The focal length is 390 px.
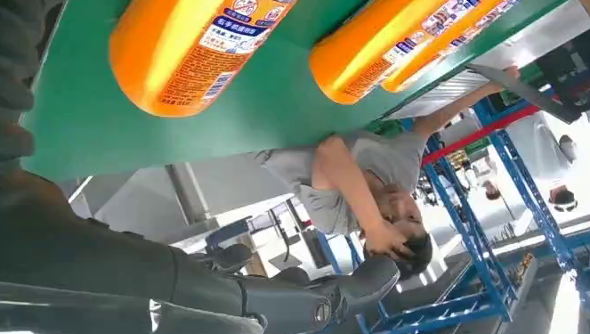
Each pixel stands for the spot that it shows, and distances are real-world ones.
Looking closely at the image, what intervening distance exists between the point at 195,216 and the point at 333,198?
2.092ft

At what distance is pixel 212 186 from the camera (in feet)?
4.92

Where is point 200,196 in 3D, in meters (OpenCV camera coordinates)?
(-0.357, 0.112, 1.454)

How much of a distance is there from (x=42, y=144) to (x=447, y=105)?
3.720ft

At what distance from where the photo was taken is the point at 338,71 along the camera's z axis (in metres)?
0.43

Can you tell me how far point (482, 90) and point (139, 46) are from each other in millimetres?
1146

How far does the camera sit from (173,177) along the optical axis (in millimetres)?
1555

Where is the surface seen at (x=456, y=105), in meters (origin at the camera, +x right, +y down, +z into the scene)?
(0.519, -0.196, 1.233)

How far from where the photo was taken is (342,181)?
38.52 inches

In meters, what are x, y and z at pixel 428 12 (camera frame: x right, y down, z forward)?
(0.125, -0.145, 0.361)

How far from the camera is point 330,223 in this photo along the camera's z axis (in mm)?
1105

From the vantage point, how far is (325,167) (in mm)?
989

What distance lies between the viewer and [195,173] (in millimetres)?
1492

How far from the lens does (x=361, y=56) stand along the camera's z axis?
1.330ft

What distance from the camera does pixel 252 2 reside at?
0.753 feet
